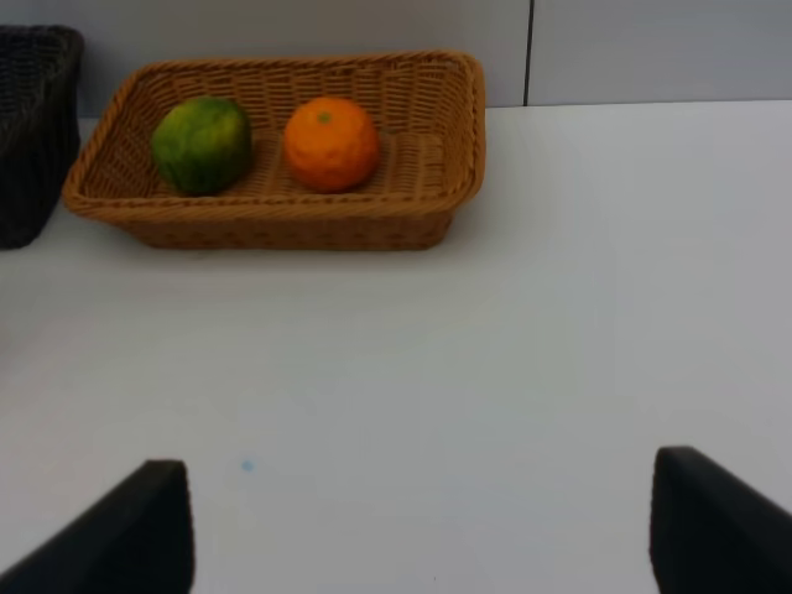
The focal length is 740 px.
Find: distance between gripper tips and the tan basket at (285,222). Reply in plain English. It's 16.2 inches.
